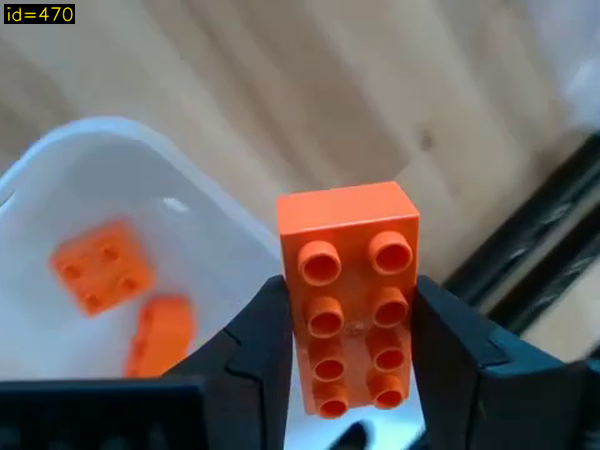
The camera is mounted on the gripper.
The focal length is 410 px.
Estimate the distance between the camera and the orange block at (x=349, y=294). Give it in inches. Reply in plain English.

From the viewpoint of this photo, the orange block at (x=349, y=294) is 3.8in away.

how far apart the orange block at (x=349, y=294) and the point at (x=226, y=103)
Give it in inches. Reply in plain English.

distance from the orange block at (x=349, y=294) to the point at (x=226, y=103) is roughly 5.3in

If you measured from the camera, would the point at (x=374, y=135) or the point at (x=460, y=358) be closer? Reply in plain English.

When the point at (x=374, y=135) and the point at (x=460, y=358) are compared by distance to the camera, the closer is the point at (x=460, y=358).

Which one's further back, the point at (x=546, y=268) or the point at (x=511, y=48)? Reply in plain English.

From the camera's viewpoint, the farther of the point at (x=546, y=268) and the point at (x=511, y=48) is the point at (x=546, y=268).

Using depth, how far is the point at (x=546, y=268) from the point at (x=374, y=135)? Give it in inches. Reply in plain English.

The straight-line distance between the point at (x=546, y=268) and the point at (x=374, y=135) is 6.8in.

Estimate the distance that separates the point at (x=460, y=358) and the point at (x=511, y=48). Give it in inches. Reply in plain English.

Straight-line distance, the point at (x=460, y=358) to the point at (x=511, y=48): 9.5in.

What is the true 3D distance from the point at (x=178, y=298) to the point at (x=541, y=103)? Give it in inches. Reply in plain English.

The 3D distance between the point at (x=178, y=298) and the point at (x=541, y=103) comes to 10.1in.

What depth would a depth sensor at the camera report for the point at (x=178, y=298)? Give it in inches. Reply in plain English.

The point at (x=178, y=298) is at a depth of 8.4in.

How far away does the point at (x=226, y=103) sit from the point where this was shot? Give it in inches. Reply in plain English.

Looking through the camera, the point at (x=226, y=103) is about 7.7in away.

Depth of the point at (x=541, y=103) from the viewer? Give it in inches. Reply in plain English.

The distance from the camera to the point at (x=541, y=103) is 10.3in.

